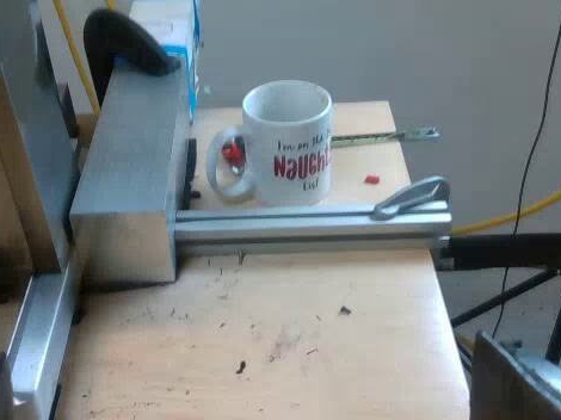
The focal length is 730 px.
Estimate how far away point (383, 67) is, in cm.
132.0
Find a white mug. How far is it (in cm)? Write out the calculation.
Position in the image: (289, 158)
Edges: (211, 142), (331, 142)
Span in the image = 331 − 211 = 120 px
True span ≈ 10.9 cm
Distance from the camera = focal length × true span / span in the image = 730 × 10.9 / 120 = 66.3 cm
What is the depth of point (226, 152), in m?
0.744
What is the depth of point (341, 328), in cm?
56.8
